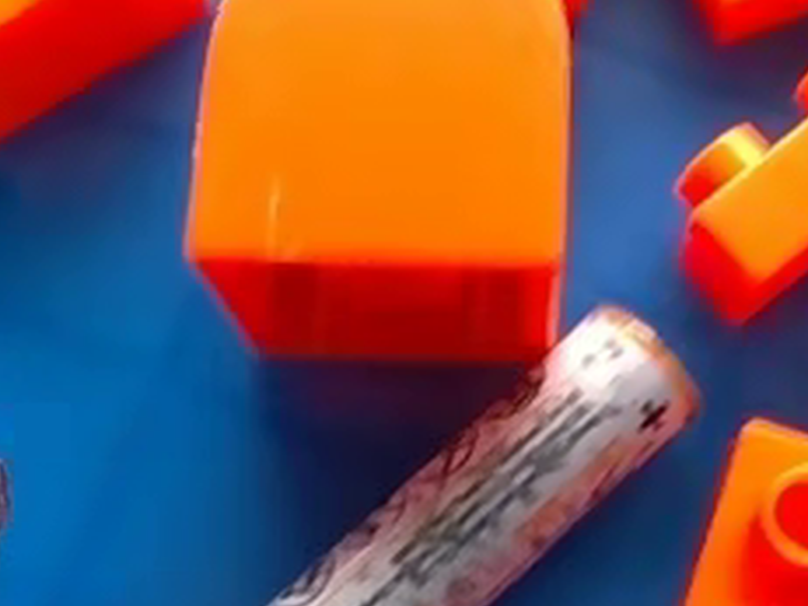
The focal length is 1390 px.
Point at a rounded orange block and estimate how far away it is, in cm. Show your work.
Location: (376, 211)
Edges: (200, 120), (564, 131)
Apparent size = √((564 - 200)² + (131 - 120)²) = 364 px
Real size ≈ 3.0 cm
Distance = focal length × real size / apparent size = 1390 × 3.0 / 364 = 11.5 cm
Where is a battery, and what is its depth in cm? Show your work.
Location: (596, 411)
Edges: (420, 471), (516, 577)
Apparent size = √((516 - 420)² + (577 - 471)²) = 143 px
Real size ≈ 1.3 cm
Distance = focal length × real size / apparent size = 1390 × 1.3 / 143 = 12.6 cm
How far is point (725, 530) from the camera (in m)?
0.126
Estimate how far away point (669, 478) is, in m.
0.139
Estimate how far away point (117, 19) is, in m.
0.147
